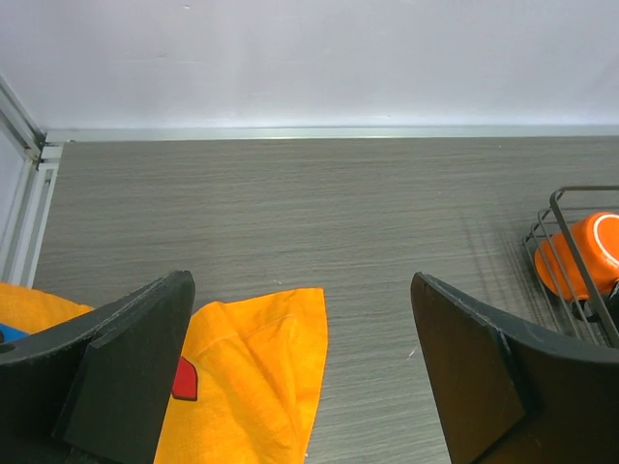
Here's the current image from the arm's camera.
Of the orange cloth near (256,352) and the orange mug, the one the claw is nearest to is the orange cloth.
The straight-line distance between the gripper tips and the dish rack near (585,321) is 437 millimeters.
